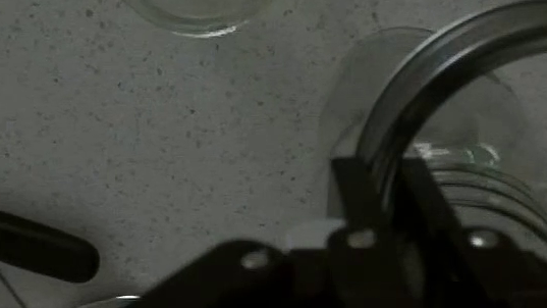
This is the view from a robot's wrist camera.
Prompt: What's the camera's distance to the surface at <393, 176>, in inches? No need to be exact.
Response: Depth: 7 in.

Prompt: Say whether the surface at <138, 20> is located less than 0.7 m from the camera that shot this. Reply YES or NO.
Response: YES

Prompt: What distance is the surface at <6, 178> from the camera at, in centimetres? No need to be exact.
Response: Around 44 cm.

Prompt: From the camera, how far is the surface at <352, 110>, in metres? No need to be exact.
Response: Roughly 0.40 m from the viewpoint.

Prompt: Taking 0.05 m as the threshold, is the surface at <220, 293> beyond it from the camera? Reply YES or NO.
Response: YES

